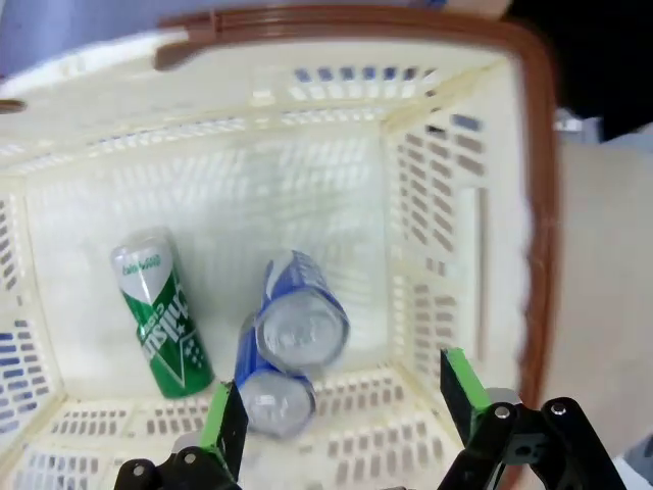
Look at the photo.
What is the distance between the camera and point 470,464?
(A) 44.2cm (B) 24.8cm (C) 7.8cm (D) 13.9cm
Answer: C
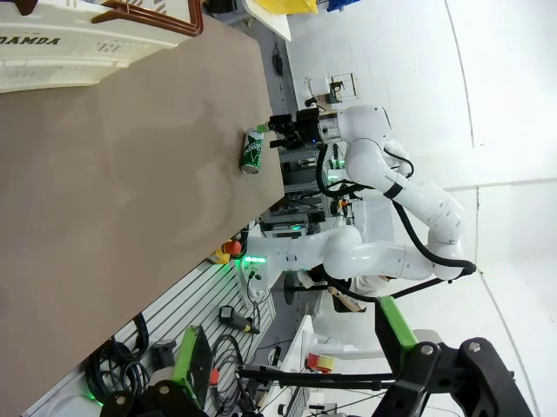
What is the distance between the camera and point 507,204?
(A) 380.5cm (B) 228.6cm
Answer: A
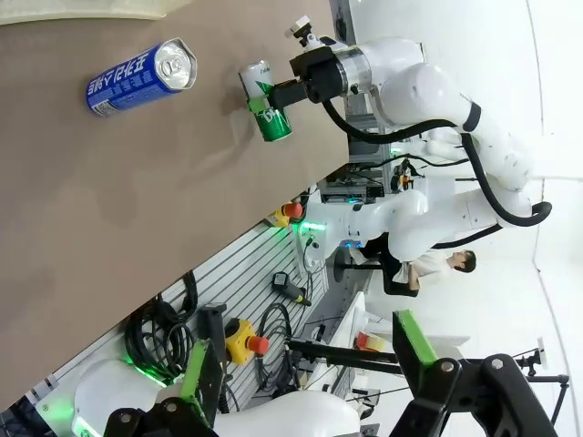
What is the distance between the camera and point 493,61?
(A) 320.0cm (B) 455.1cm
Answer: A
